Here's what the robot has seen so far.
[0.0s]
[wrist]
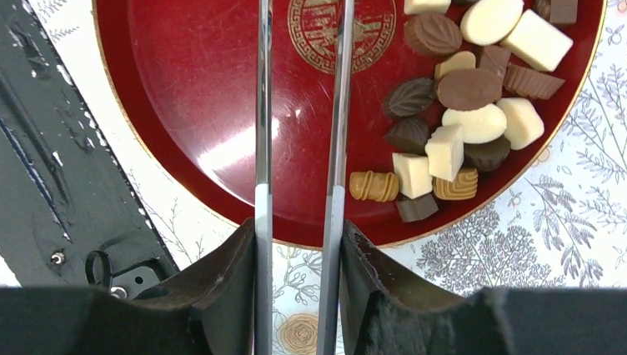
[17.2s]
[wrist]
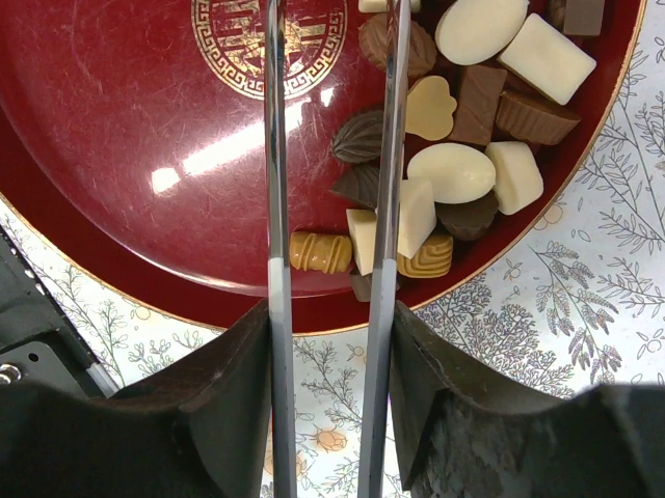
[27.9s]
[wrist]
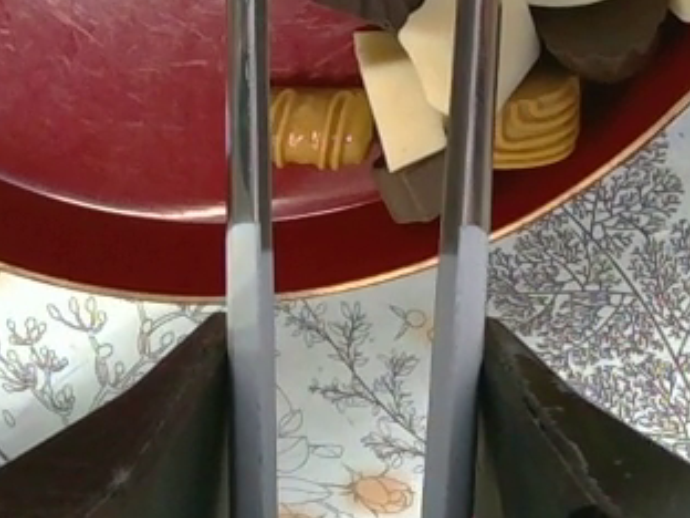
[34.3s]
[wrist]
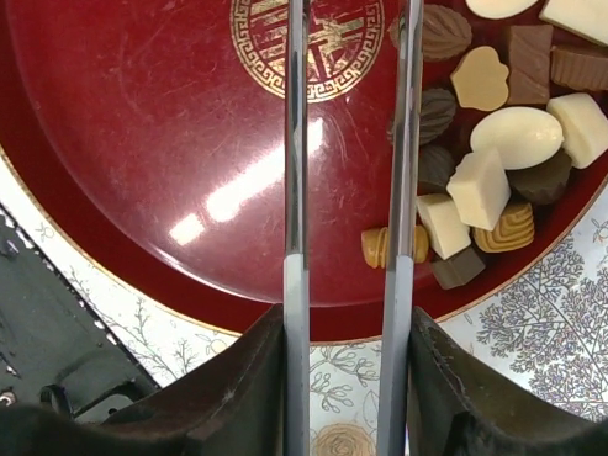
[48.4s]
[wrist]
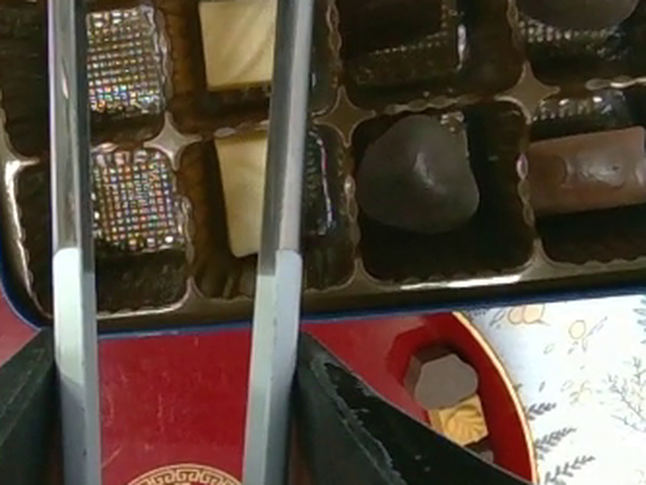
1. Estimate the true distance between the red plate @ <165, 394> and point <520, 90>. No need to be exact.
20 centimeters
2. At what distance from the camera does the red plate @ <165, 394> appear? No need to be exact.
Its depth is about 34 centimeters.
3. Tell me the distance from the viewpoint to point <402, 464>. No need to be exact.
Looks like 9 centimeters.
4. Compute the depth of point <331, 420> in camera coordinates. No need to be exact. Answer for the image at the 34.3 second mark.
Roughly 30 centimeters from the viewpoint.
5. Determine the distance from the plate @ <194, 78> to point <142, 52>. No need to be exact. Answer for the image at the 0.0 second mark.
Just about 4 centimeters.
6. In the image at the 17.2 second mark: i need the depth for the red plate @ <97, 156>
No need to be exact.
23 centimeters, roughly.
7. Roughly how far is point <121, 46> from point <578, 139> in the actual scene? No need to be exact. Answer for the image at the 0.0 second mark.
Straight line: 32 centimeters.
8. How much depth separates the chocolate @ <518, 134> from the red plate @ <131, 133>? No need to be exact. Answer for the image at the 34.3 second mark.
Just about 4 centimeters.
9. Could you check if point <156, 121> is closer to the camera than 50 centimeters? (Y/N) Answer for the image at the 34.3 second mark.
Y
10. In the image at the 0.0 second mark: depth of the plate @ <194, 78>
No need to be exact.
That's 24 centimeters.
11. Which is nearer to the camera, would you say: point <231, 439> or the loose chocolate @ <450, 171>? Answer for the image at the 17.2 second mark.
Point <231, 439> is closer to the camera.
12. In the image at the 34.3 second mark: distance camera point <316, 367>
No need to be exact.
I'd estimate 30 centimeters.
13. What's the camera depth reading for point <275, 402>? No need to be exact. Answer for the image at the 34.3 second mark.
Its depth is about 11 centimeters.
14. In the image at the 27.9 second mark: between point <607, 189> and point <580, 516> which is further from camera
That's point <607, 189>.
